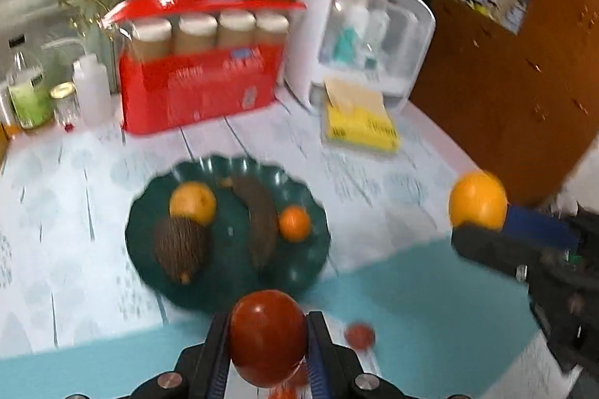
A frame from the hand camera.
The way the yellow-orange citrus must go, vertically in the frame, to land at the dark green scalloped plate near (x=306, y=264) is down.
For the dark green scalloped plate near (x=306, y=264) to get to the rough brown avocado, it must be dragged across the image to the left.
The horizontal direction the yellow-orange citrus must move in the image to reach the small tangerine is right.
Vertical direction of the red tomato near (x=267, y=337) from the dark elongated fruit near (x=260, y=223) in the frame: down
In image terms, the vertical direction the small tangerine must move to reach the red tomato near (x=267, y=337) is down.
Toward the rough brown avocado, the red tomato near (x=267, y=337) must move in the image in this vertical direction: up.
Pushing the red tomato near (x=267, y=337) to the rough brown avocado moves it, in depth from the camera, farther
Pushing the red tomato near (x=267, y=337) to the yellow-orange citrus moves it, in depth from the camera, farther
